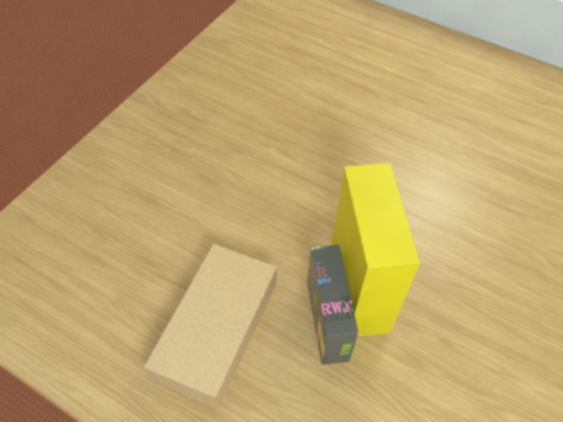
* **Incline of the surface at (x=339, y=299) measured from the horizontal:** 0°
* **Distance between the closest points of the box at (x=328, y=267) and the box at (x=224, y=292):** 4.2 cm
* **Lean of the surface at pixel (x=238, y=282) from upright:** 90°
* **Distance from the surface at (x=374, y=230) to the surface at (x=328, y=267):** 10.0 cm
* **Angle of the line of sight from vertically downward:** 36°
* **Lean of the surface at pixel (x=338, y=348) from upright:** 0°
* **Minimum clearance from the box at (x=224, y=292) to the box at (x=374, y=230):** 8.4 cm
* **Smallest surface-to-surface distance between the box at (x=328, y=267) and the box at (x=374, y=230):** 0.4 cm
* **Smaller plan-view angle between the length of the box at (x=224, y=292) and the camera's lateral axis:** 68°
